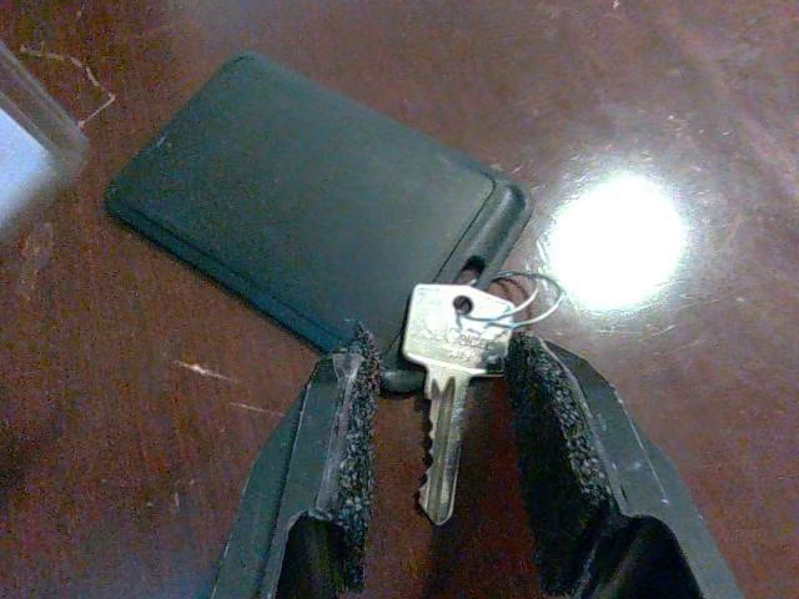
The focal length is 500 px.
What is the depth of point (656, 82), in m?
0.140
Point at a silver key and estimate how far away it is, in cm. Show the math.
Position in the image: (458, 348)
Edges: (425, 511), (466, 286)
Size in the image = √((466 - 425)² + (511 - 286)²) = 229 px
Actual size ≈ 4.7 cm
Distance = focal length × actual size / size in the image = 500 × 4.7 / 229 = 10.3 cm
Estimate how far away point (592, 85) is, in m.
0.141
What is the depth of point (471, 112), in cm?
13.9
